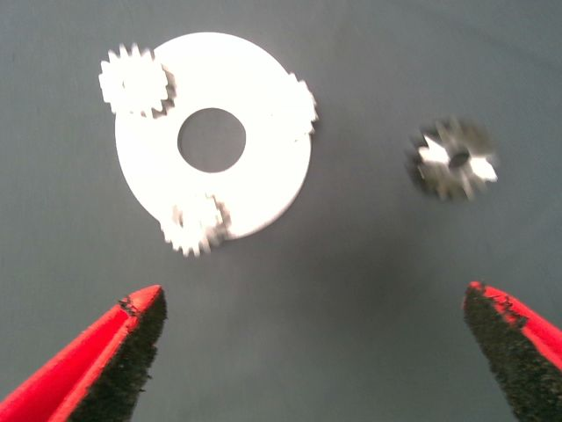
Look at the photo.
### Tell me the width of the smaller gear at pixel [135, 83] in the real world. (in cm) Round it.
4 cm or so.

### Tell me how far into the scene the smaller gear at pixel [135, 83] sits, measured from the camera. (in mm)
Maybe 206 mm.

